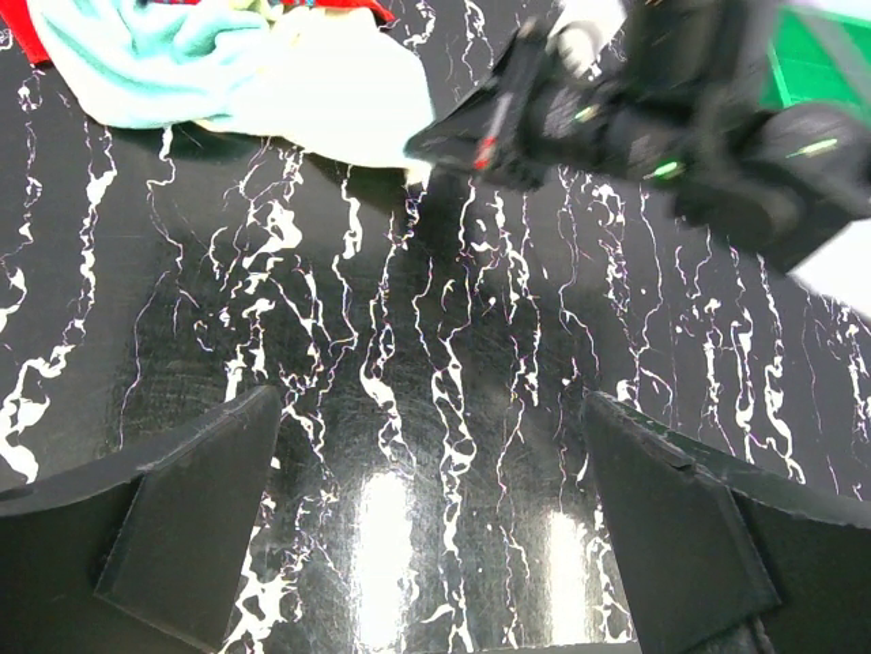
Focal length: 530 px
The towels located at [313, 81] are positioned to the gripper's left.
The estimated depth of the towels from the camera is 41 cm.
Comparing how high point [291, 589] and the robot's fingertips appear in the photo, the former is lower.
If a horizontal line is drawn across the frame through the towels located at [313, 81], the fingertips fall below it.
